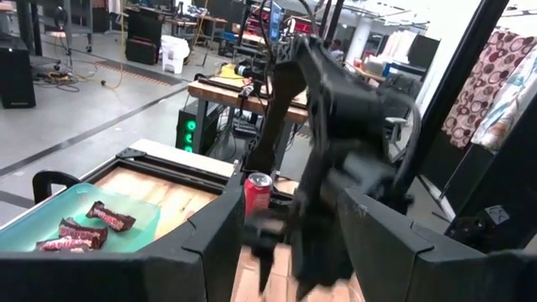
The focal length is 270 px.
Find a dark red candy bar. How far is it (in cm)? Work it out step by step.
Position in the image: (120, 221)
Opposite edges: (91, 208), (131, 227)
Size in pixels = sqrt((131 - 91)^2 + (227 - 208)^2) = 44 px
Real size: about 9.0 cm
Distance = focal length * real size / size in pixels = 270 * 9.0 / 44 = 55.2 cm
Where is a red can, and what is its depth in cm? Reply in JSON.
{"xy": [258, 184], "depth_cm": 61.3}
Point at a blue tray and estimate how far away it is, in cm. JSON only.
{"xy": [34, 229], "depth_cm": 47.5}
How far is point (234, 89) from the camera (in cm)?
184.7
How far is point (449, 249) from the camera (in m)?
0.061
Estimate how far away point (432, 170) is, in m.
3.422
